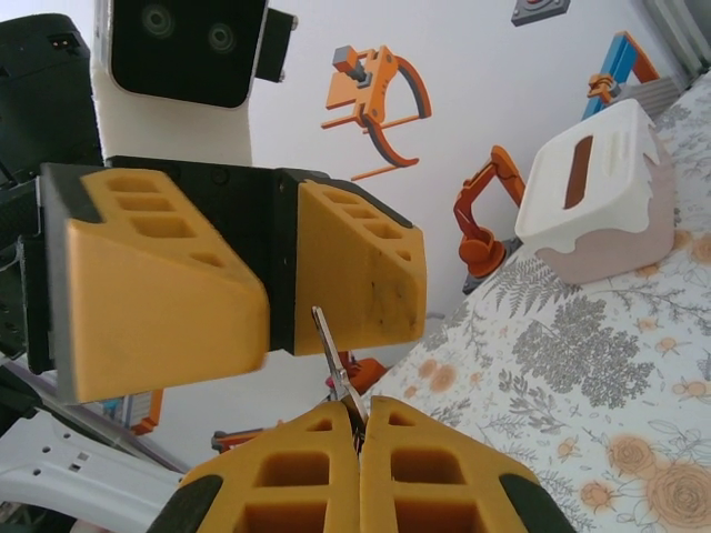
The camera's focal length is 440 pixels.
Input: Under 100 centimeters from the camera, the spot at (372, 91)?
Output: Yes
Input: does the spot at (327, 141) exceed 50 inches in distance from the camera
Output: No
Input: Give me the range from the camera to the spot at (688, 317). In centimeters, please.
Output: 35.8 centimeters
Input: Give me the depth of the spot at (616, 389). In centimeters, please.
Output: 36.2 centimeters
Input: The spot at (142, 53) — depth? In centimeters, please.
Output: 12.6 centimeters
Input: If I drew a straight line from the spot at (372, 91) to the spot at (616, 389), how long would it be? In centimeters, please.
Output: 46.2 centimeters
